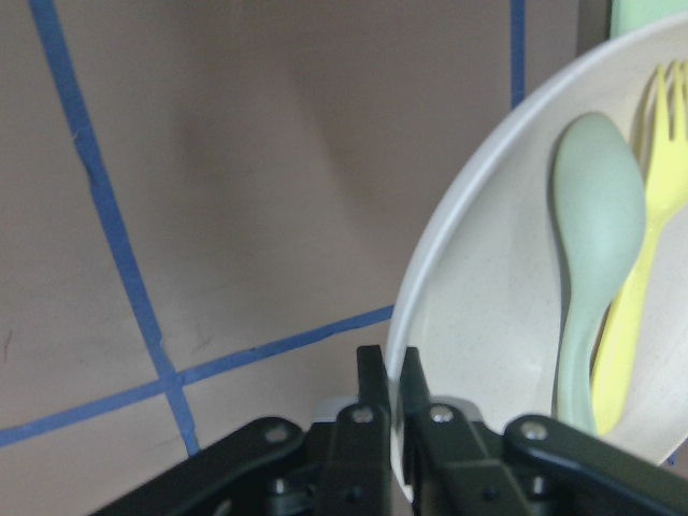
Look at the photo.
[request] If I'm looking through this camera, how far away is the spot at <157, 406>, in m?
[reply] 0.302 m
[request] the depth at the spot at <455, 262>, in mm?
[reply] 164 mm
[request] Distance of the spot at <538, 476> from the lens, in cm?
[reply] 10.1 cm
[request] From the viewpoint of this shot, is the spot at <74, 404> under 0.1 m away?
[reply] No
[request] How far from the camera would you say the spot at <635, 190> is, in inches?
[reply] 6.6 in
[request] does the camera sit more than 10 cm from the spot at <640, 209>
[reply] Yes
